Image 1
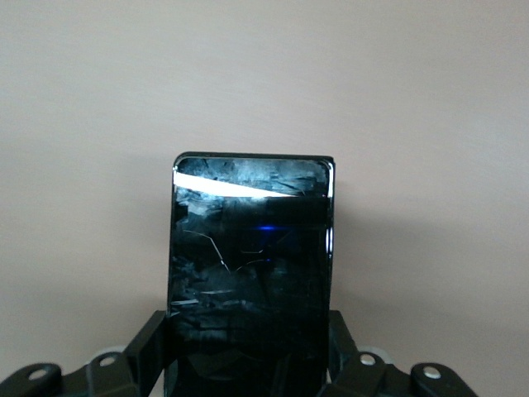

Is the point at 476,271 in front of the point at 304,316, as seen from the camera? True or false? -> False
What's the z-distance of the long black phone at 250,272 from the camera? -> About 13.1 centimetres
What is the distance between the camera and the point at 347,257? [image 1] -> About 20.6 centimetres
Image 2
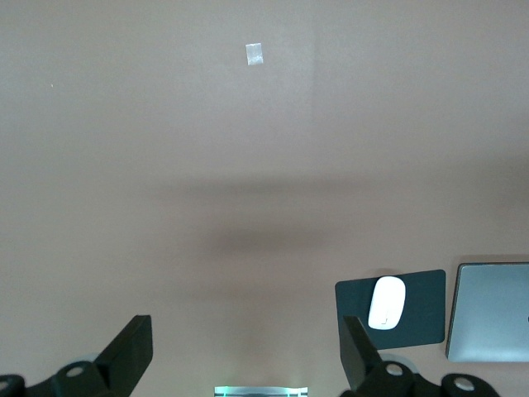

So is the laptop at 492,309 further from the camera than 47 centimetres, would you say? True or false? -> True
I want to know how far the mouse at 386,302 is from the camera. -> About 59.2 centimetres
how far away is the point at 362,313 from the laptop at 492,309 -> About 24.7 centimetres
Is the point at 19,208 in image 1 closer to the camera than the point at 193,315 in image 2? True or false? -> True
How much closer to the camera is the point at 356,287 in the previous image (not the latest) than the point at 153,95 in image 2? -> 30.4 centimetres
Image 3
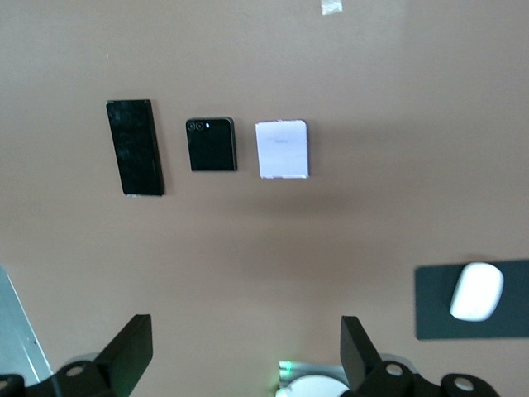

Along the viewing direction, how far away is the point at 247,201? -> About 53.3 centimetres
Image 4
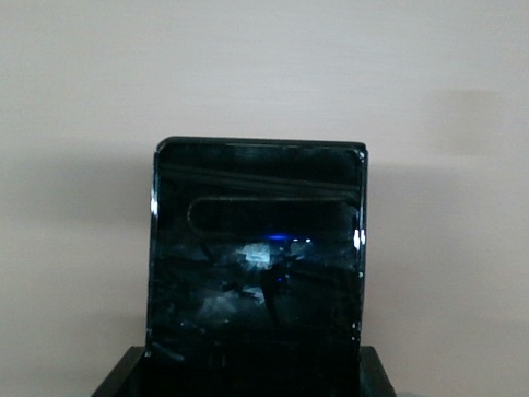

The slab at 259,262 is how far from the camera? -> About 13.2 centimetres
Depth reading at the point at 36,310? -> About 20.5 centimetres
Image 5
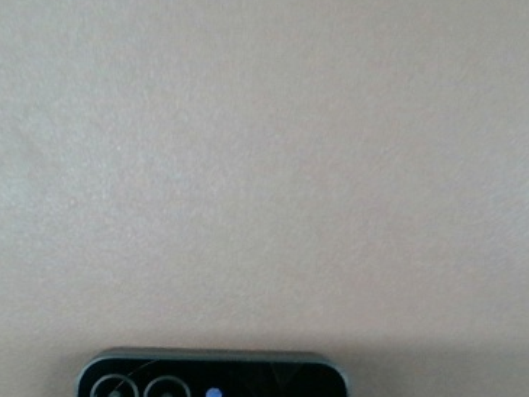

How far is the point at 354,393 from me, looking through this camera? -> About 15.9 centimetres
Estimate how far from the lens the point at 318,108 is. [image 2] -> About 51.6 centimetres
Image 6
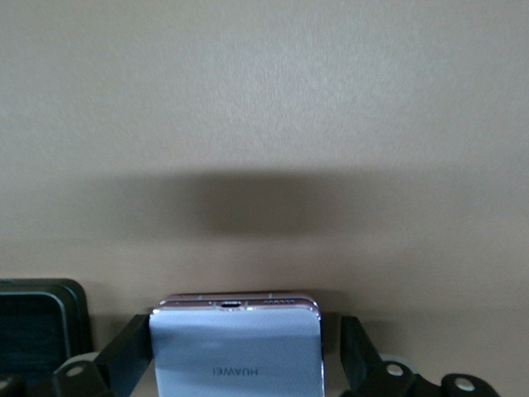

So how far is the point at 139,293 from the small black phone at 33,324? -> About 4.7 centimetres
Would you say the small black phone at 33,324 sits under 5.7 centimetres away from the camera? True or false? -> False
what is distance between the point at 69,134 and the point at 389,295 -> About 15.9 centimetres
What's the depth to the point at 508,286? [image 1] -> About 20.8 centimetres
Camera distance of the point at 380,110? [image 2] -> About 51.6 centimetres
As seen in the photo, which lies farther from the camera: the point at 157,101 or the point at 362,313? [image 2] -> The point at 362,313
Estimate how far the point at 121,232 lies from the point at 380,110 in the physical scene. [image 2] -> About 49.4 centimetres
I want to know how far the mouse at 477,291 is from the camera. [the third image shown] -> About 51.5 centimetres
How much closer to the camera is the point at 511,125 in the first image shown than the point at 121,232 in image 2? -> 38.2 centimetres
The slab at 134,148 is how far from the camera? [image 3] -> About 51.5 centimetres
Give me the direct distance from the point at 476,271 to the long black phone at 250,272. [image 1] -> About 16.3 centimetres
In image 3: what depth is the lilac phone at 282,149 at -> About 48.1 centimetres
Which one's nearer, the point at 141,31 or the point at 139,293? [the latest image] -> The point at 141,31
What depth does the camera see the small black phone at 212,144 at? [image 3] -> About 49.4 centimetres
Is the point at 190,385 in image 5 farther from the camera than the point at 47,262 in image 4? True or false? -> False
